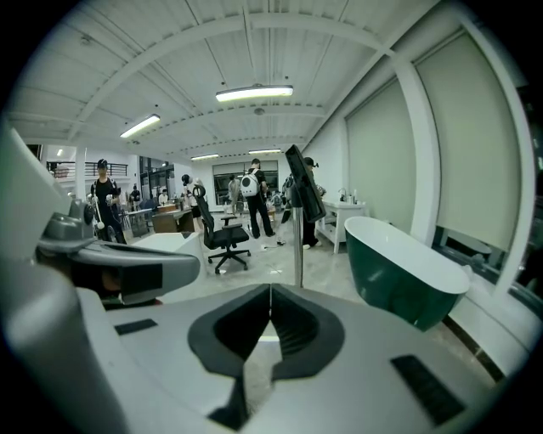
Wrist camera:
The distance from the camera to the wand at (298, 242) comes out to 42 cm.
The Euclidean distance from the wand at (298, 242) to the spot at (223, 159) measures 492 cm.
Looking through the camera, the spot at (342, 143) is about 223 cm away.
From the viewpoint of this photo, the spot at (309, 148) is 413 cm away.
Relative to the camera, the spot at (223, 159) sits at a depth of 438 cm.
